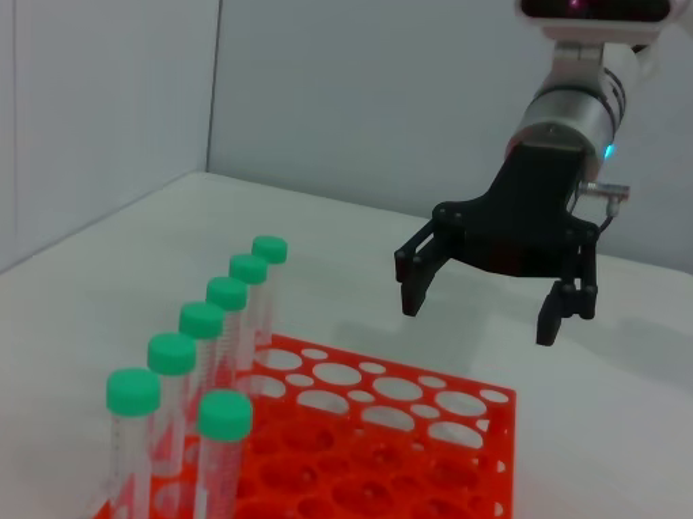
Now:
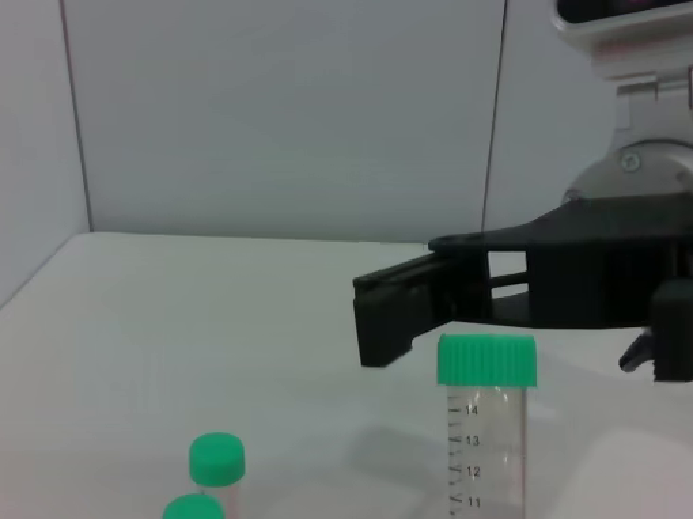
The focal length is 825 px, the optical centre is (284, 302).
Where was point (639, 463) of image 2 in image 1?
[582, 378]
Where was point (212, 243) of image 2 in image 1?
[298, 196]
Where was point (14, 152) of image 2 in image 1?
[163, 90]
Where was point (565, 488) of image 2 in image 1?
[519, 379]
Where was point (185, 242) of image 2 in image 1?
[277, 191]
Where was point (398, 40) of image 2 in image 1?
[477, 55]
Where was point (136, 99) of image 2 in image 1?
[261, 72]
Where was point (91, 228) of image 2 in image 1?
[207, 169]
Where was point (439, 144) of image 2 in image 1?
[496, 145]
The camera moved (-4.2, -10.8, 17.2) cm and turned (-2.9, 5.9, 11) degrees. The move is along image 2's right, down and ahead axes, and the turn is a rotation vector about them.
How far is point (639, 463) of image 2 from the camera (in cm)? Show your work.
Match in image 1: (582, 378)
Lens distortion: small
With the camera's turn undone = (582, 378) rotated by (2.9, -5.9, -11) degrees = (494, 286)
Parallax in y = 286 − 463 = -177 px
Pixels from centre = 286 − 302 = -16 px
Depth = (focal length × move down − pixels from centre × move ahead) / parallax = (825 × (-10.8) − (-16) × 17.2) / (-177) = (-8910 − (-275.2)) / (-177) = -8634.8 / (-177) = 48.8 cm
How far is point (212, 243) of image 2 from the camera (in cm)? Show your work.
Match in image 1: (298, 196)
Lens distortion: small
With the camera's turn undone = (298, 196) rotated by (2.9, -5.9, -11) degrees = (188, 160)
Parallax in y = 160 − 243 = -83 px
Pixels from centre = 160 − 302 = -142 px
Depth = (focal length × move down − pixels from centre × move ahead) / parallax = (825 × (-10.8) − (-142) × 17.2) / (-83) = (-8910 − (-2442.4)) / (-83) = -6467.6 / (-83) = 77.9 cm
